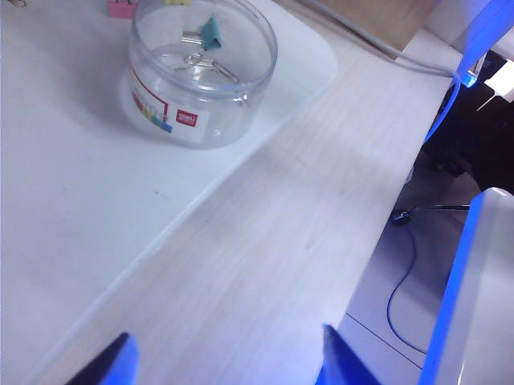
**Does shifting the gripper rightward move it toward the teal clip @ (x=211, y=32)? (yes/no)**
No

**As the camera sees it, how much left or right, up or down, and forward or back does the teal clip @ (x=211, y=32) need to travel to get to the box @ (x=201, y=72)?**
0.8 cm left, 3.8 cm down, 1.0 cm back

